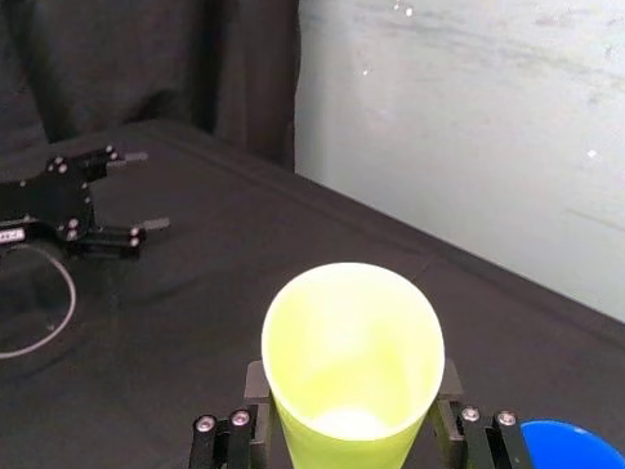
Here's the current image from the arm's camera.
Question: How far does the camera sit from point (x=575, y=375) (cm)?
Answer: About 39.5 cm.

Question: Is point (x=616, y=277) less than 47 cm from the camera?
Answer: No.

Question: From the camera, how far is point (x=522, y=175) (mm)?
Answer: About 740 mm.

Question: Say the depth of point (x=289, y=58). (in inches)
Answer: About 33.3 in.

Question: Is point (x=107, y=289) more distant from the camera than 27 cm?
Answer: Yes.

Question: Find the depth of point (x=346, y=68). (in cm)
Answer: About 91.1 cm.

